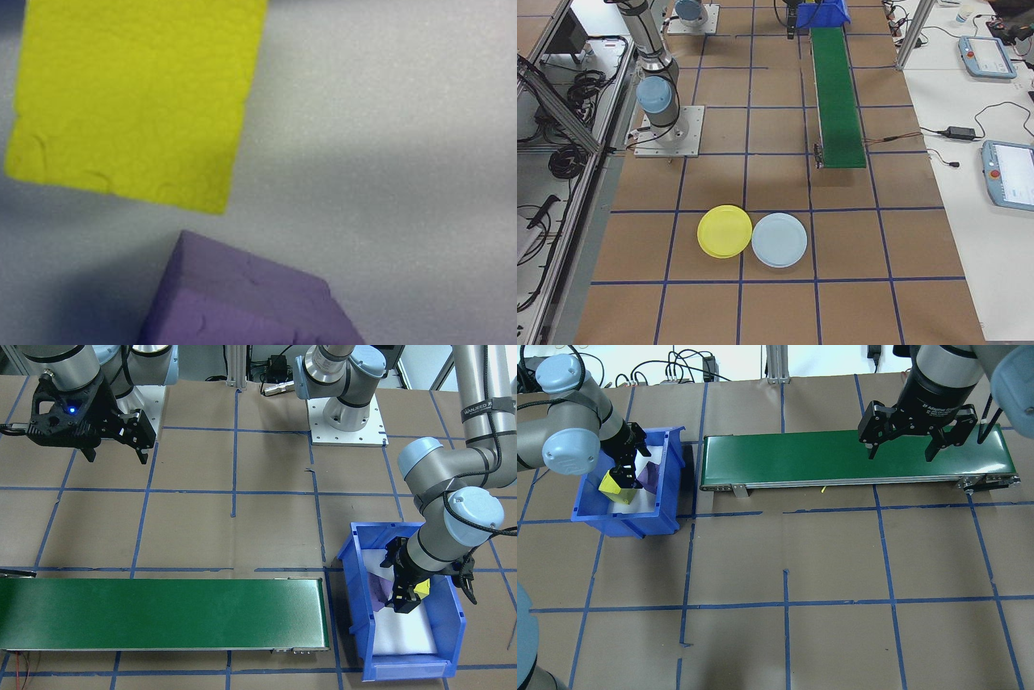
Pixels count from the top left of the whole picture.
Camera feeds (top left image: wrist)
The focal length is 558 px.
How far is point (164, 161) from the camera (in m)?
0.146
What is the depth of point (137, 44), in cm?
14.2
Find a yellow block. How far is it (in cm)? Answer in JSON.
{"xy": [135, 84], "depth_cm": 14.3}
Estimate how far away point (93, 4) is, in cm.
14.0
